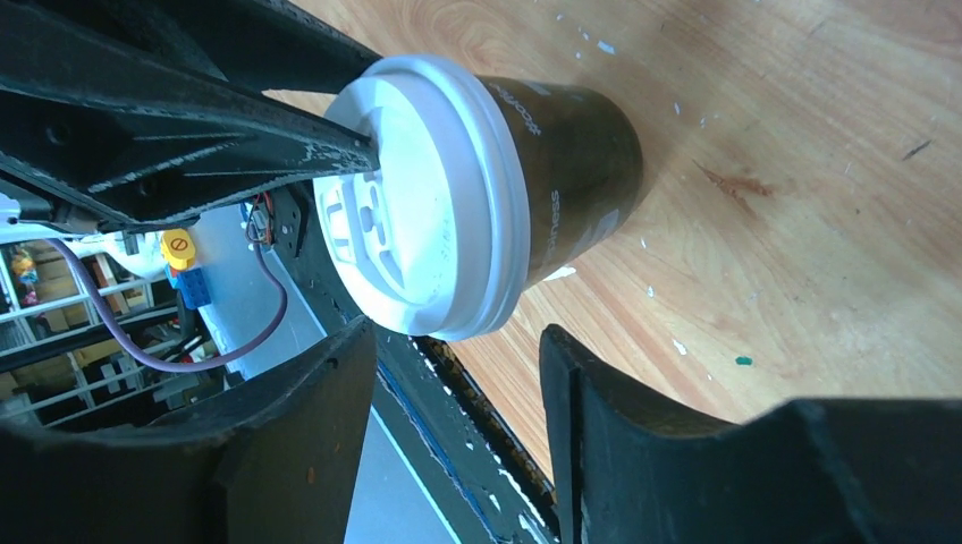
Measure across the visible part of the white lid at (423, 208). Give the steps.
Physical span ≈ 8.3 cm
Edge pixels: (386, 59), (456, 339)
Apparent span = sqrt((456 - 386)^2 + (339 - 59)^2) = 289 px
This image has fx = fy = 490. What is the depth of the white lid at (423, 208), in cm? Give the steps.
Depth = focal length * physical span / apparent span = 490 * 8.3 / 289 = 14.1 cm
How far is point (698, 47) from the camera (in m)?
0.166
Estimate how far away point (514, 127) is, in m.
0.135
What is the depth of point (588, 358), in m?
0.107
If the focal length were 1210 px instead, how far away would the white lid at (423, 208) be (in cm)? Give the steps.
Depth = focal length * physical span / apparent span = 1210 * 8.3 / 289 = 34.8 cm
